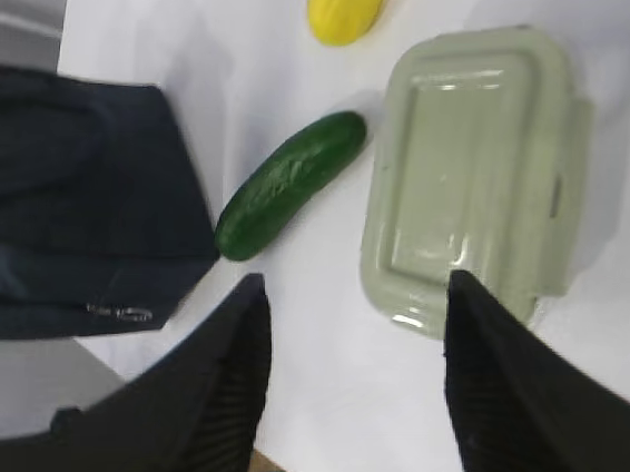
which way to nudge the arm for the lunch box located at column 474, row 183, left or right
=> right
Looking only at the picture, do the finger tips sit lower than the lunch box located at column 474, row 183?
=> yes
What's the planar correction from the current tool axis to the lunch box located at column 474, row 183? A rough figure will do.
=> 6 centimetres right, 2 centimetres down
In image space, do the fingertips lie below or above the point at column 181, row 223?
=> below
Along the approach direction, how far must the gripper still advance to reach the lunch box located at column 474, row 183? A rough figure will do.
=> approximately 12 centimetres
